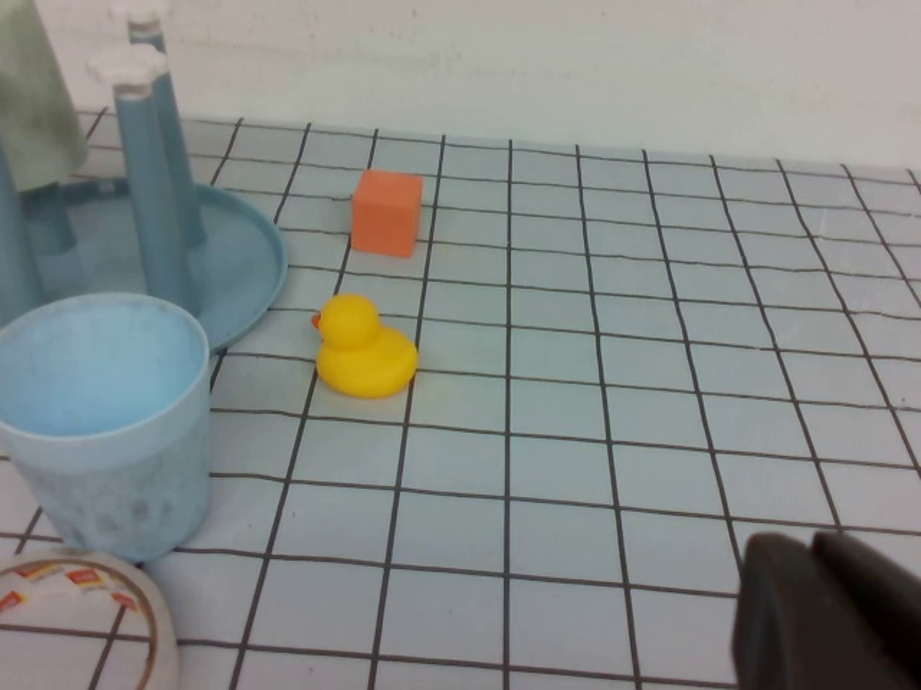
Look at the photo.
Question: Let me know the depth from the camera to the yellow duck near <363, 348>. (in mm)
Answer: Approximately 385 mm

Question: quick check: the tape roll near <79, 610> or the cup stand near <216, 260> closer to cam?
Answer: The tape roll

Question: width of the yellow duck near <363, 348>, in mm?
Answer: Approximately 50 mm

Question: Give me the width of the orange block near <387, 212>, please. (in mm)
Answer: Approximately 35 mm

